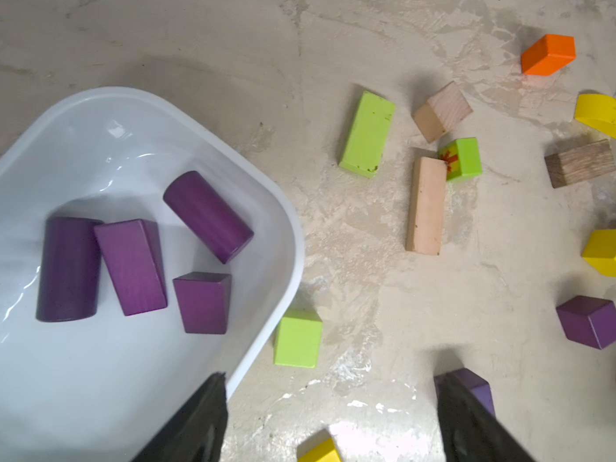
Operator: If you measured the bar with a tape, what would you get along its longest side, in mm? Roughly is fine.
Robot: 61
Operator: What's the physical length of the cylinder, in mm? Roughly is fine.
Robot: 61
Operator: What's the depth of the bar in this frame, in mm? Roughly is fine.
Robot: 196
